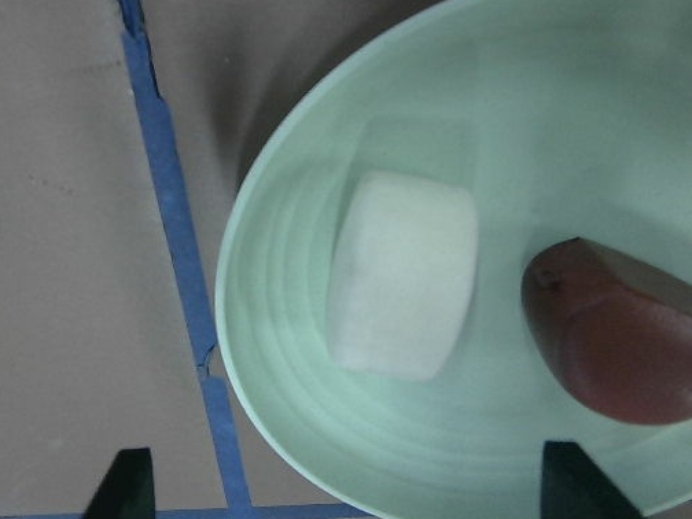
In the gripper's frame of reference, is the reddish-brown bun at <626, 342> up or down from the jaws' axis, and how much, in cm?
Answer:
Up by 2.7 cm
Given the gripper's current pointing direction, how far ahead of the fingertips is the reddish-brown bun at <626, 342>, in cm?
Answer:
1.5 cm
With a tolerance of 3 cm, is the gripper pointed at the white blocky bun at <404, 272>? Reply YES or NO.
Answer:
NO
Which ways, and how much each, should the gripper shift so its fingertips land on the pale green plate at <537, 107>, in cm?
Answer:
Right by 5.6 cm, up by 9.0 cm, forward by 3.0 cm
Does the reddish-brown bun at <626, 342> appear on the right-hand side relative to the gripper? Reply YES or NO.
Answer:
YES
Tell me how much farther the gripper must advance to line up with the white blocky bun at <404, 272>. Give it in cm.
Answer:
1.4 cm
